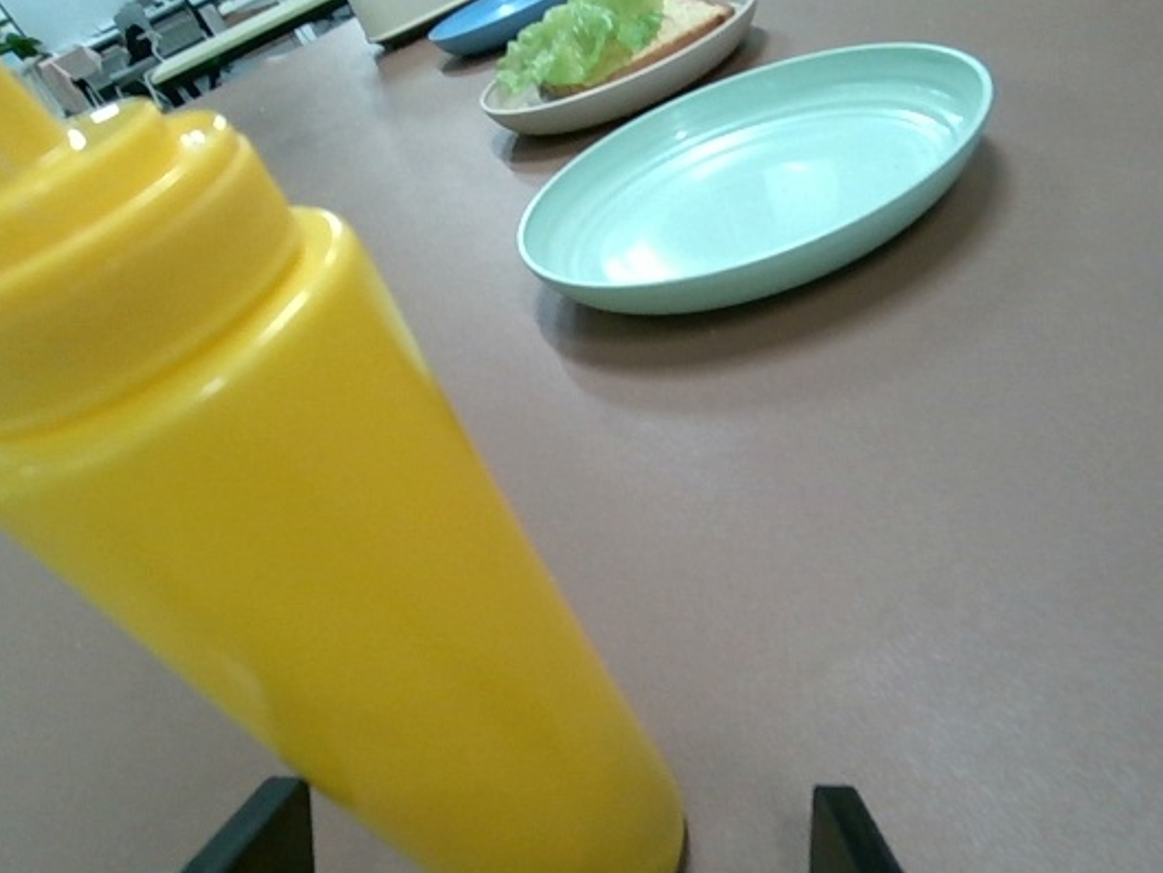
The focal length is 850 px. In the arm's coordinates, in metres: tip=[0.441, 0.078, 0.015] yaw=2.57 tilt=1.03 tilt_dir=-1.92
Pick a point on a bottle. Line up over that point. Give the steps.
Bottle: pixel (291, 579)
Going straight down, the gripper lands at: (608, 850)
Offset right in the image ~ 0.010 m, after correcting for the viewing angle (in raw pixels, the point is left of the landing spot)
Offset up in the image ~ -0.027 m, after correcting for the viewing angle (in raw pixels, the point is above the landing spot)
Image right, in the arm's axes = (cos(yaw), sin(yaw)) = (cos(2.57), sin(2.57)) = (-0.841, 0.541)
Image up, in the arm's axes = (-sin(yaw), cos(yaw)) = (-0.541, -0.841)
Move = offset right * image right + offset up * image up = 0.010 * (-0.841, 0.541) + (-0.027) * (-0.541, -0.841) = (0.006, 0.028) m
Goal = tip + move = (0.441, 0.078) + (0.006, 0.028) = (0.447, 0.106) m
Length of the move = sqrt(0.006**2 + 0.028**2) = 0.029 m
Lined up to begin with (within 0.02 m)? 0.029 >= 0.02, so no
